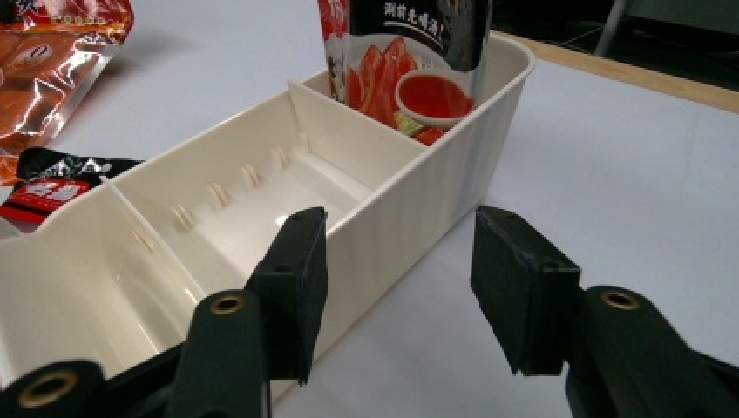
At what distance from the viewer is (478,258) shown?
0.096 meters

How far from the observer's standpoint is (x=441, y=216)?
0.649 ft

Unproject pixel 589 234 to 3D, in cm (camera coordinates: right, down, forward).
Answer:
(13.3, 1.5, 22.6)

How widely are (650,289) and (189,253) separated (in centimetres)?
26.1

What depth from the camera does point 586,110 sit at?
0.306 metres

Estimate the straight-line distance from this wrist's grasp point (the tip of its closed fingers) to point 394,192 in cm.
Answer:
2.7

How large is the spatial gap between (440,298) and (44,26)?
0.466m

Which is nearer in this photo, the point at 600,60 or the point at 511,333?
the point at 511,333

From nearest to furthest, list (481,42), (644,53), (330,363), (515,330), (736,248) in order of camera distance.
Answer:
(515,330) → (481,42) → (330,363) → (736,248) → (644,53)

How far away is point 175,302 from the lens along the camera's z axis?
8.03 inches

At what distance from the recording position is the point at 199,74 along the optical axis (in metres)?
0.388

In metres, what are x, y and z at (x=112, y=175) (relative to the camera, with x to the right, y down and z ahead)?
(-0.184, -0.024, 0.270)

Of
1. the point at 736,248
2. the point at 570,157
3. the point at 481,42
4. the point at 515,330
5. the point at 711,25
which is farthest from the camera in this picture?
the point at 711,25

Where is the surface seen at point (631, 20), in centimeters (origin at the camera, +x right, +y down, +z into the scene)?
(117.1, -84.2, 167.4)

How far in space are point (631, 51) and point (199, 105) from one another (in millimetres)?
1950

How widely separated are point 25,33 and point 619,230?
54.4 centimetres

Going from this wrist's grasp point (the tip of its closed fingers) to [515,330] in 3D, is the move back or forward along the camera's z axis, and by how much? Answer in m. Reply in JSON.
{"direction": "back", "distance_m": 0.035}

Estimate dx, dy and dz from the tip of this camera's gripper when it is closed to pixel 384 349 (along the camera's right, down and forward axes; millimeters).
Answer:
(-1, 63, 74)

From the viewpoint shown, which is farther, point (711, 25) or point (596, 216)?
point (711, 25)

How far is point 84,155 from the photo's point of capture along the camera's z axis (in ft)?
1.009

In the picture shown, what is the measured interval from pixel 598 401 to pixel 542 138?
0.259 metres

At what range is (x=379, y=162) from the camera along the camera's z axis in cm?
22.7

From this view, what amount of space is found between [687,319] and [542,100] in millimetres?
198

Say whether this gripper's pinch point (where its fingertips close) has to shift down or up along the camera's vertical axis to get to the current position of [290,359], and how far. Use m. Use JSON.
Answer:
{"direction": "down", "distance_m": 0.023}

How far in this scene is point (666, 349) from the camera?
5.5 cm

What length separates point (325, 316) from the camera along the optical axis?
153 millimetres
